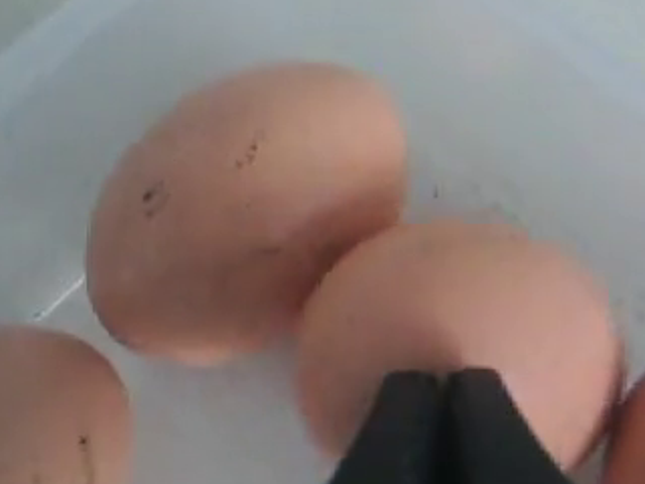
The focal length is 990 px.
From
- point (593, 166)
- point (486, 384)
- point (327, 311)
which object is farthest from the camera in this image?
point (593, 166)

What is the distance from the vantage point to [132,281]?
14.8 centimetres

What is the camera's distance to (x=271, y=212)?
144 mm

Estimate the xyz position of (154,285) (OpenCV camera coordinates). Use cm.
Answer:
(-2.4, 0.6, 14.6)

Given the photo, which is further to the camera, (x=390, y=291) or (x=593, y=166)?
(x=593, y=166)

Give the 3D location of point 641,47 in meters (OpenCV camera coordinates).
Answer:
(0.067, -0.041, 0.201)

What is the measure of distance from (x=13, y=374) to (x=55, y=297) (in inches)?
1.77

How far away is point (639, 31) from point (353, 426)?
121 millimetres

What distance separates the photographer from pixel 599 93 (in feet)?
0.644

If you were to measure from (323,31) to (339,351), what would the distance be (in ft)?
0.313

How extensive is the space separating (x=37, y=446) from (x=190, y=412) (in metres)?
0.042

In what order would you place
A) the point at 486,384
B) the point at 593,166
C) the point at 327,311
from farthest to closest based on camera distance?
1. the point at 593,166
2. the point at 327,311
3. the point at 486,384

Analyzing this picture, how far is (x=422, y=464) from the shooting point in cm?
9.4

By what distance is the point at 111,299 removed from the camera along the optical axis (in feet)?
0.494

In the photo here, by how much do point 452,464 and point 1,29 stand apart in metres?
0.148

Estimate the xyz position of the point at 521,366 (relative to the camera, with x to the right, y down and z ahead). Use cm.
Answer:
(2.4, 1.5, 12.2)

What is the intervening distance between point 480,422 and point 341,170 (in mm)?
57

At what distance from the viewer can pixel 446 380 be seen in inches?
4.54

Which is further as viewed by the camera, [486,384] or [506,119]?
[506,119]

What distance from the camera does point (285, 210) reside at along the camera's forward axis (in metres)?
0.145

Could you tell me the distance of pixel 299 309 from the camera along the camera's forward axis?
5.95 inches

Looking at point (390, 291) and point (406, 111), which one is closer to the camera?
point (390, 291)

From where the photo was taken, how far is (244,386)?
0.591 ft
